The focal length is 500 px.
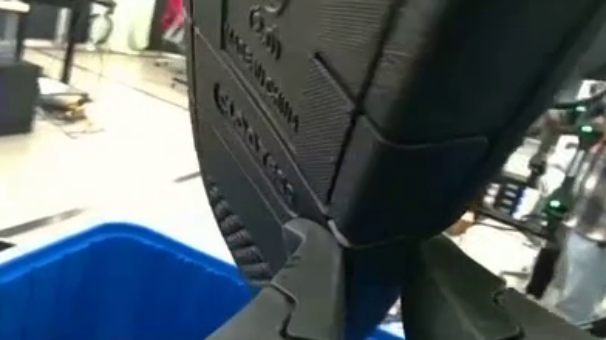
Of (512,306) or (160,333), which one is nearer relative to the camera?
(512,306)

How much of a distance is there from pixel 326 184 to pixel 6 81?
3.875 m

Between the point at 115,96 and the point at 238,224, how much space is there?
5497 mm

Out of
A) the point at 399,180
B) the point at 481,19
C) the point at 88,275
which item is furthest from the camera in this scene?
the point at 88,275

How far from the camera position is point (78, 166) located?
342.4 cm

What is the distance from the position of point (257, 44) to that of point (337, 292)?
0.181ft

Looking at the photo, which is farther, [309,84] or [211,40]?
[211,40]

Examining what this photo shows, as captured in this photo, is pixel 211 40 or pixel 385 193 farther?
pixel 211 40

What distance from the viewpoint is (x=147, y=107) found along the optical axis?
5.268 m

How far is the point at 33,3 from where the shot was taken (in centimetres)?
376.0

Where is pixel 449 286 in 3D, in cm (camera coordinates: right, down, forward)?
(2.2, 1.7, 7.4)

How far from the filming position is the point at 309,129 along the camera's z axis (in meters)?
0.096

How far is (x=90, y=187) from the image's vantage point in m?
3.183

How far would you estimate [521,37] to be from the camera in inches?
2.63

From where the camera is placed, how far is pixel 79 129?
160.85 inches

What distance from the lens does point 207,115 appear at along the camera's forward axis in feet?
0.466

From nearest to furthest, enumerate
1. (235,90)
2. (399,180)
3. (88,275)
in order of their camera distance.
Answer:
1. (399,180)
2. (235,90)
3. (88,275)

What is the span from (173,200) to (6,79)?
4.458 ft

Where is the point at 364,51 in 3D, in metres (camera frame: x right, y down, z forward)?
(0.009, -0.018, 0.077)

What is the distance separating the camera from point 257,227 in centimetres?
13.6

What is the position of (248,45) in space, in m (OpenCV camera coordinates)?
(-0.012, -0.027, 0.108)

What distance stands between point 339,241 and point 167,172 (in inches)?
150.27

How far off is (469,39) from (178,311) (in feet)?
1.544
